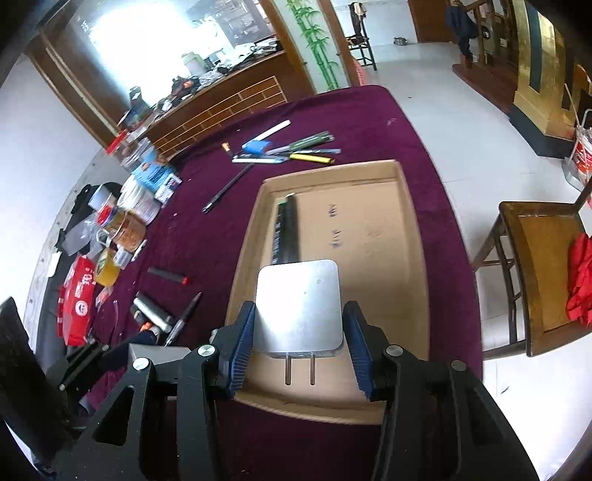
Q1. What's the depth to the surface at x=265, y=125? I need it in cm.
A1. 52.8 centimetres

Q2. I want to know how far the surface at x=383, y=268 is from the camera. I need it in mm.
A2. 248 millimetres

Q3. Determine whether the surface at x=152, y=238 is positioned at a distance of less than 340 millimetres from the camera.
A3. no

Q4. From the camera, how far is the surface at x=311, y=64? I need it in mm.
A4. 930 millimetres

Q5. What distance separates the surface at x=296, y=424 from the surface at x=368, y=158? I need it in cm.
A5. 39.2 centimetres

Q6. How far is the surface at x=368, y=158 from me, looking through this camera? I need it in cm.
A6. 34.4 centimetres

